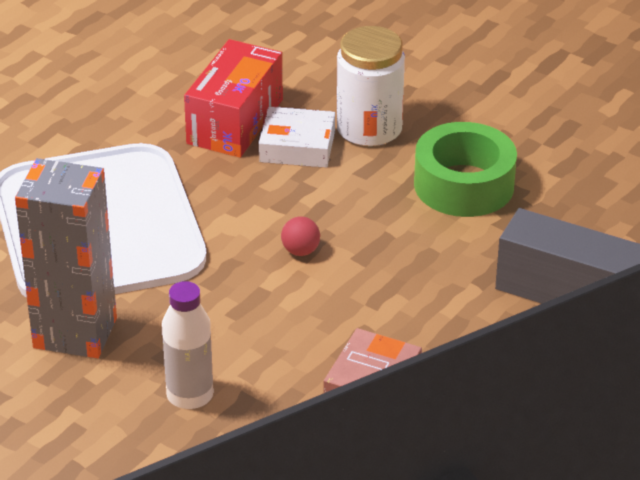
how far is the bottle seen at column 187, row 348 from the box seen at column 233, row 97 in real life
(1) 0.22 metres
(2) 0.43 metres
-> 2
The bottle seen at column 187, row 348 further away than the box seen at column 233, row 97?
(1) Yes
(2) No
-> 2
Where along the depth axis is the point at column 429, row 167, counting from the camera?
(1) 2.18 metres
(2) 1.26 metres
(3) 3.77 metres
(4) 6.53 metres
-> 1
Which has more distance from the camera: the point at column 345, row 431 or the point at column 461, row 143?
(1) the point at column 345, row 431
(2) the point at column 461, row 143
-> 2
